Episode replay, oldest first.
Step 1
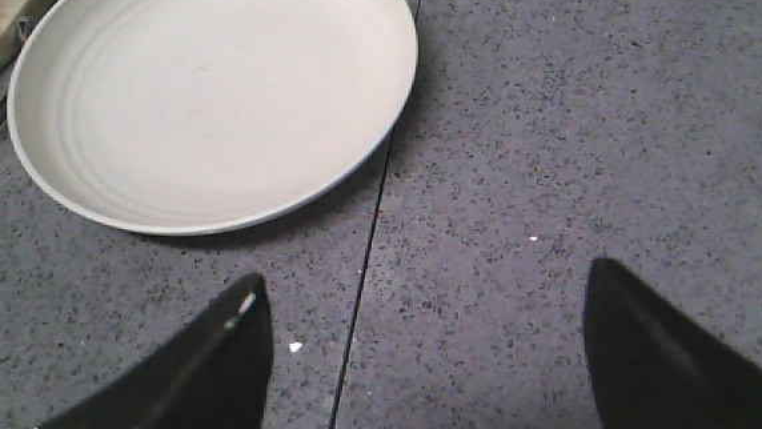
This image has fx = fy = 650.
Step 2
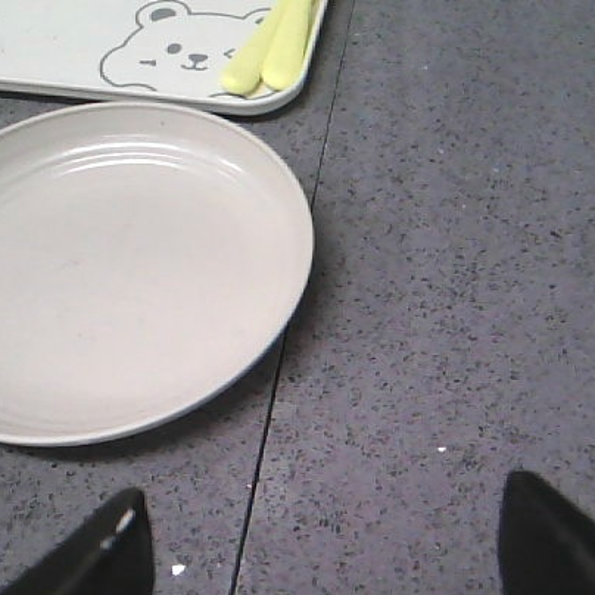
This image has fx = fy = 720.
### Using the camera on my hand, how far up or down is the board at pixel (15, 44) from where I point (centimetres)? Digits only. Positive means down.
-8.1

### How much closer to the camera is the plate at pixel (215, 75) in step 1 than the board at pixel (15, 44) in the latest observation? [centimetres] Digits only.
10.5

